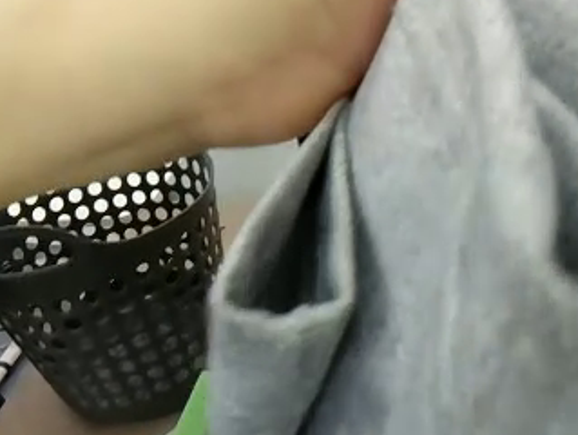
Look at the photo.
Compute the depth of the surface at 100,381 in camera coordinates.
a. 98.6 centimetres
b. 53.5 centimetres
b. 53.5 centimetres
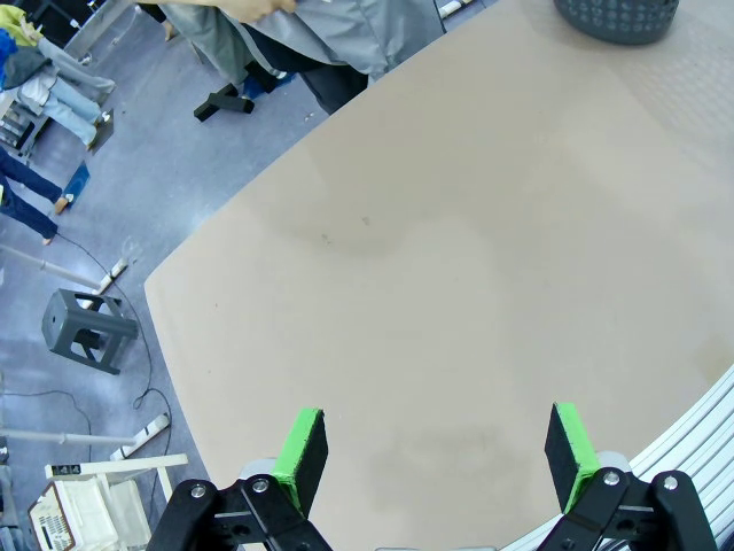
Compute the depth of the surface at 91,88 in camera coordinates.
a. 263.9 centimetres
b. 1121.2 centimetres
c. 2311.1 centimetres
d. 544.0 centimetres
a. 263.9 centimetres
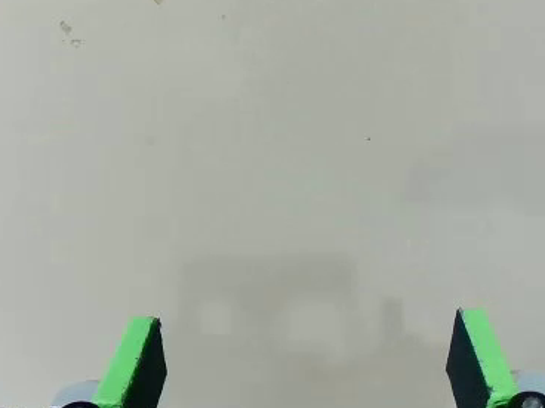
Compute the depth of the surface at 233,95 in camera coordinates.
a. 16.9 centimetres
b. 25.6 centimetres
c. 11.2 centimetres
b. 25.6 centimetres
